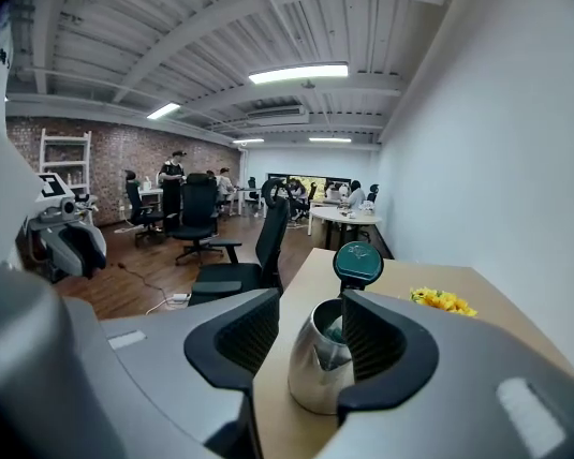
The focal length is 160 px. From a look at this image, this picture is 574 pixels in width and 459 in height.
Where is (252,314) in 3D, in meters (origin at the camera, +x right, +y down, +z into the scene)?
(-0.017, 0.042, 0.075)

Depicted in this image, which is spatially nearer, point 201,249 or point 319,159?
point 201,249

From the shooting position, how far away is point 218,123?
195.96 inches

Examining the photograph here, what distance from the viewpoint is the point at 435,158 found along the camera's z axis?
47.51 inches

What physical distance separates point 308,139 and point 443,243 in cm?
537.4

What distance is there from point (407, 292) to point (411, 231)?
1831 mm

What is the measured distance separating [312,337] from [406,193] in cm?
277.7

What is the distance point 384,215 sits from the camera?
3502 mm

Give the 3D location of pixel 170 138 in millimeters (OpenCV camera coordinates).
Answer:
(-3946, -2856, 4330)

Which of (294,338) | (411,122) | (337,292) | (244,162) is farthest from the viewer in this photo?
(244,162)

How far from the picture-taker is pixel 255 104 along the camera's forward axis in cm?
366.2

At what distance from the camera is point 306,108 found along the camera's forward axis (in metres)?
3.749

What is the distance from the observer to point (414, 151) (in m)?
1.742

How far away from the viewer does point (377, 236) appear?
12.747 ft

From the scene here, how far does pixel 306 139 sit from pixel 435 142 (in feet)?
15.677

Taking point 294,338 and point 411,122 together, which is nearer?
point 294,338

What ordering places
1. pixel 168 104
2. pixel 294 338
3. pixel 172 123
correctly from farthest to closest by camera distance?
pixel 172 123 > pixel 168 104 > pixel 294 338

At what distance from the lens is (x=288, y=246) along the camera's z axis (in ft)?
10.385

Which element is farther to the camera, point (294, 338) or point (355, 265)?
point (294, 338)

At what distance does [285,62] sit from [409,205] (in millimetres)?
3106

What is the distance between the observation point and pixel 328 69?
50.06 inches

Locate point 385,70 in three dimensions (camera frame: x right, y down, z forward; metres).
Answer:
(1.556, -2.593, 1.618)

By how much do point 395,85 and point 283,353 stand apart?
346.5cm
